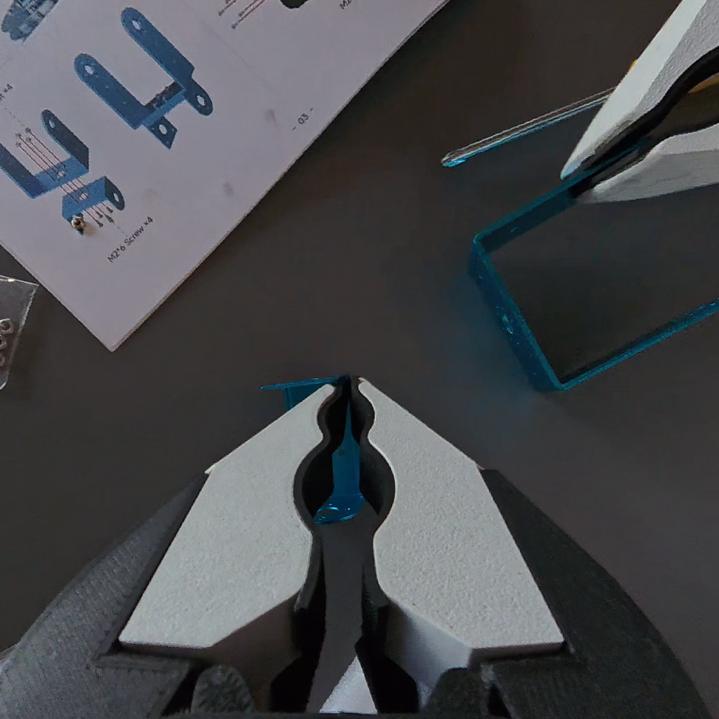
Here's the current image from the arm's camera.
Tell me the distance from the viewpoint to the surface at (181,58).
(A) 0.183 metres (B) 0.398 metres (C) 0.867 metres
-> (A)
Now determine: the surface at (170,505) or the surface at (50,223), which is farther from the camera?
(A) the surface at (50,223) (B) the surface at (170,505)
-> (A)
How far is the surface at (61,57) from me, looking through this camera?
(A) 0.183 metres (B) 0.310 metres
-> (A)
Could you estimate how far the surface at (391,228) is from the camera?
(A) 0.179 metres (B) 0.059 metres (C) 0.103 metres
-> (A)
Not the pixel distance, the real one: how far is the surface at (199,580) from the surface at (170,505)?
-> 0.020 metres
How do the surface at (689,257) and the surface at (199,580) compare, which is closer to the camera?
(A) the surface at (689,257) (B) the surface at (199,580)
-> (B)
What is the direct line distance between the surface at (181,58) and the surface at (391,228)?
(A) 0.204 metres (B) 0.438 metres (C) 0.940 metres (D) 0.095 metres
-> (D)
